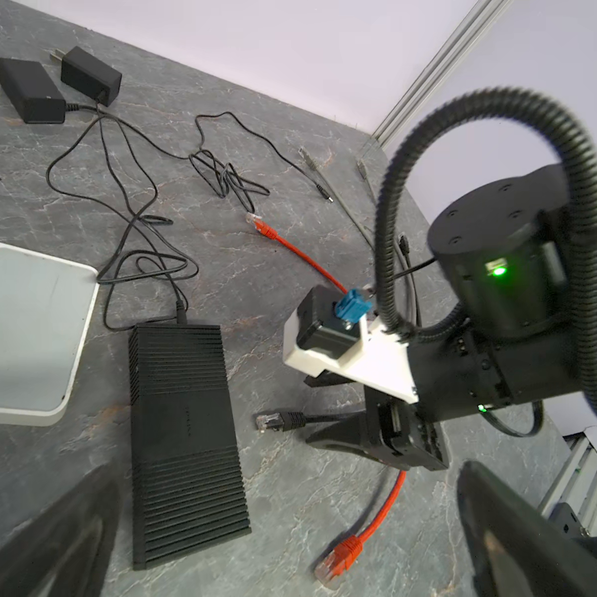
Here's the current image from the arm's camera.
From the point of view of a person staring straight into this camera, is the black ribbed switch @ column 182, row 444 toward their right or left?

right

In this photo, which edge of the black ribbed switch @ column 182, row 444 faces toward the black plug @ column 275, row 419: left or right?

right

